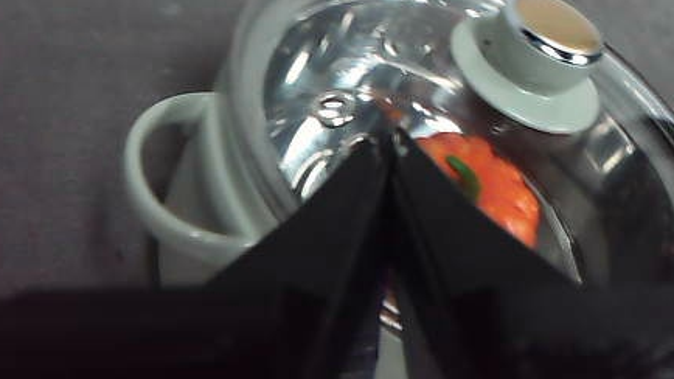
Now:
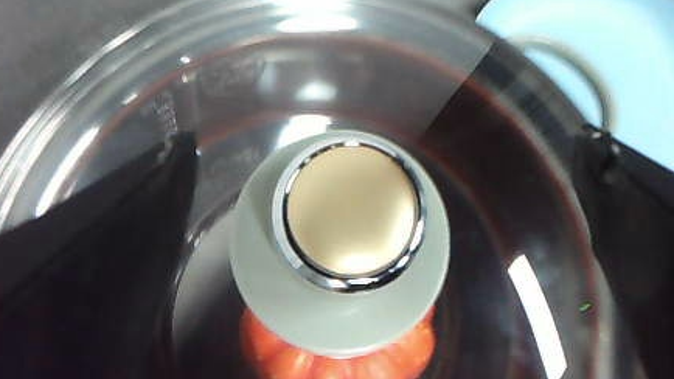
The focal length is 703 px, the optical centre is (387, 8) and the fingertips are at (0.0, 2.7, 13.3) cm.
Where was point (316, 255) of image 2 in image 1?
[535, 30]
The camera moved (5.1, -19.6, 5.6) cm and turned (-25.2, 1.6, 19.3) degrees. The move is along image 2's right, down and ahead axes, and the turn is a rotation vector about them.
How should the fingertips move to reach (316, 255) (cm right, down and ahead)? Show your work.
In image 1: (535, 30)
Lens distortion: small
Corrected for the turn = (535, 30) rotated by (25.2, -1.6, -19.3) degrees = (472, -344)
Disparity in y = -344 - 255 = -599 px
Pixels from centre = -344 - 8 = -352 px
Depth = (focal length * move down - pixels from centre * move ahead) / disparity = (703 * (-19.6) - (-352) * 5.6) / (-599) = (-13778.8 - (-1971.2)) / (-599) = -11807.6 / (-599) = 19.7 cm
Right of the camera = (x - centre x) * depth / focal length = (316 - 387) * 19.7 / 703 = -2.0 cm
Down from the camera = (y - centre y) * depth / focal length = (255 - 8) * 19.7 / 703 = 6.9 cm
Offset = (right, down, depth) - fingertips = (-2.0, 6.9, 19.7) - (0.0, 2.7, 13.3) = (-2.0, 4.2, 6.4) cm
Would closing now pinch that exact spot? no
